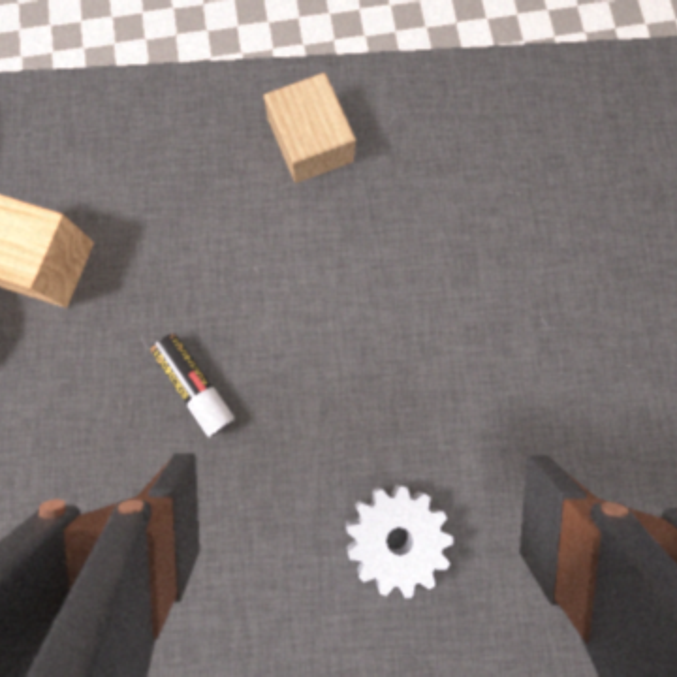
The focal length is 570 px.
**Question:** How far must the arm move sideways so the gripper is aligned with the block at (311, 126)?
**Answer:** 1.5 centimetres left.

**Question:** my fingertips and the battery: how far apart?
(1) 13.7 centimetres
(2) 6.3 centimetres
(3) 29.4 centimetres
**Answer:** 1

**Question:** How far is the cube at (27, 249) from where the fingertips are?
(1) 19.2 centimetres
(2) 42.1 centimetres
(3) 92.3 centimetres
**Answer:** 1

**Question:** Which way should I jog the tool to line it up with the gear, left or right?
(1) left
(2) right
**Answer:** 2

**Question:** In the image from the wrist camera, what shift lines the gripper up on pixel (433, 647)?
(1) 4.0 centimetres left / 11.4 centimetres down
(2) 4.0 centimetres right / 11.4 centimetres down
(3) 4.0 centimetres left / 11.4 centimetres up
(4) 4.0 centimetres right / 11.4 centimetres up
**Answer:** 2

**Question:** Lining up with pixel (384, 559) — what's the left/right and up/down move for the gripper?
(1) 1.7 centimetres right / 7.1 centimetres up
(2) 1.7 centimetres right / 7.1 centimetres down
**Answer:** 2

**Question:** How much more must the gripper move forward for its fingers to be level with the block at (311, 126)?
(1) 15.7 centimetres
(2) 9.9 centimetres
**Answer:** 1

